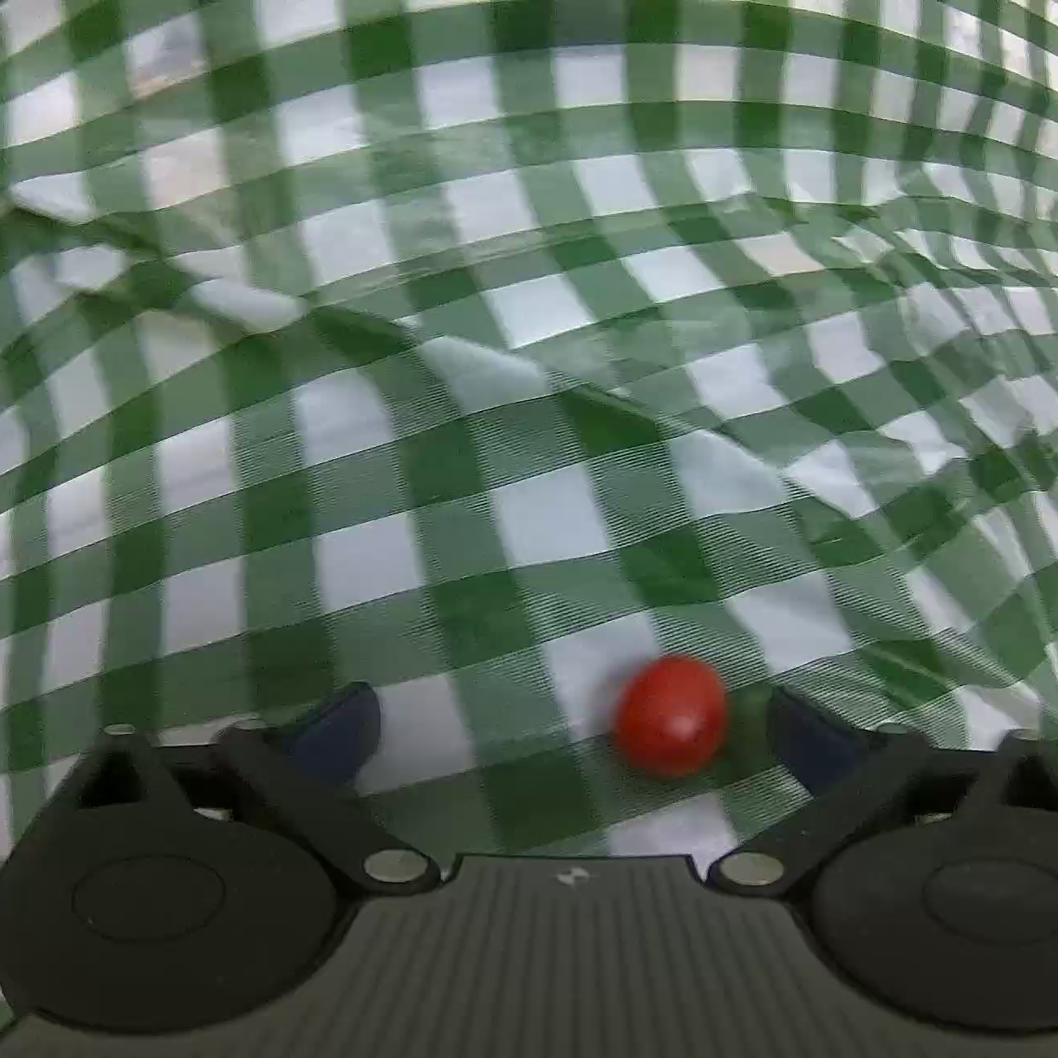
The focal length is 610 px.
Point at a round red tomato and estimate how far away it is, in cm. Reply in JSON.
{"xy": [668, 732], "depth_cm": 14.7}
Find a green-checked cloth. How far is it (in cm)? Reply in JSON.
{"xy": [474, 361], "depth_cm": 18.4}
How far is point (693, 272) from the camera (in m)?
0.24
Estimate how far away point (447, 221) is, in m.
0.22
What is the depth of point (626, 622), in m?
0.18
